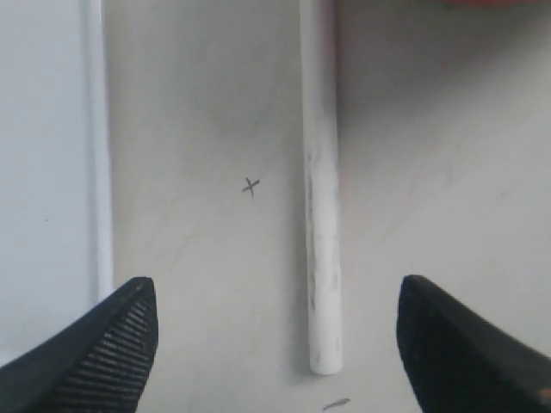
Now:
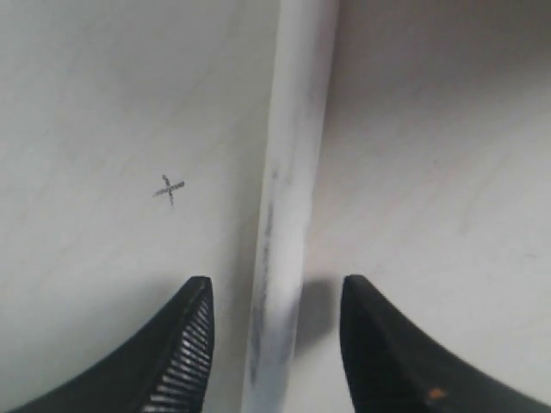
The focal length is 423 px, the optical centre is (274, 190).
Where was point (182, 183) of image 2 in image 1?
[258, 181]
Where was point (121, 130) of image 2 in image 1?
[218, 154]
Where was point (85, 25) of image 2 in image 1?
[195, 99]
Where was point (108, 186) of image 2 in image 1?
[213, 191]
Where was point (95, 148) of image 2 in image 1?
[204, 168]
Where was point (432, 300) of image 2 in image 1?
[437, 233]
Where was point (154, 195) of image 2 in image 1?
[241, 192]
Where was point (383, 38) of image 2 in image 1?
[363, 68]
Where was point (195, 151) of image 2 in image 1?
[262, 159]
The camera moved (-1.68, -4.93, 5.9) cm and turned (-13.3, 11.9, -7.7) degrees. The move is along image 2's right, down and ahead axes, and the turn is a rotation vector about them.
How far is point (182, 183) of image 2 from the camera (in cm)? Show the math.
In image 1: (258, 181)
Lens distortion: small
Corrected for the turn = (258, 181) rotated by (13.3, -11.9, 7.7) degrees = (174, 70)
Shift in y = 70 - 183 = -113 px
Pixels from centre = 70 - 190 = -120 px
Depth = (focal length * move down - pixels from centre * move ahead) / shift = (423 * (-4.93) - (-120) * 5.9) / (-113) = (-2085.39 - (-708)) / (-113) = -1377.39 / (-113) = 12.2 cm
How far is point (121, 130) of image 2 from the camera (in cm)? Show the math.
In image 1: (218, 154)
Lens distortion: small
Corrected for the turn = (218, 154) rotated by (13.3, -11.9, 7.7) degrees = (132, 32)
Shift in y = 32 - 130 = -98 px
Pixels from centre = 32 - 190 = -158 px
Depth = (focal length * move down - pixels from centre * move ahead) / shift = (423 * (-4.93) - (-158) * 5.9) / (-98) = (-2085.39 - (-932.2)) / (-98) = -1153.19 / (-98) = 11.8 cm
